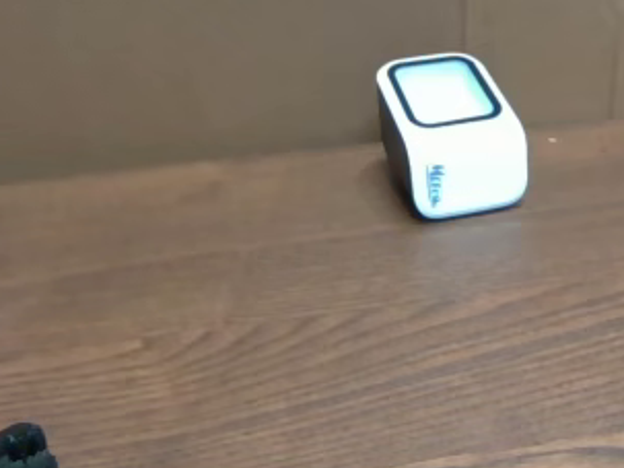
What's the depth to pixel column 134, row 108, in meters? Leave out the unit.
0.623
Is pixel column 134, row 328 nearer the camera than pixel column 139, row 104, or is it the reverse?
pixel column 134, row 328
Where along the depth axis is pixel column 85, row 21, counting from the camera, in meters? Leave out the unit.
0.586
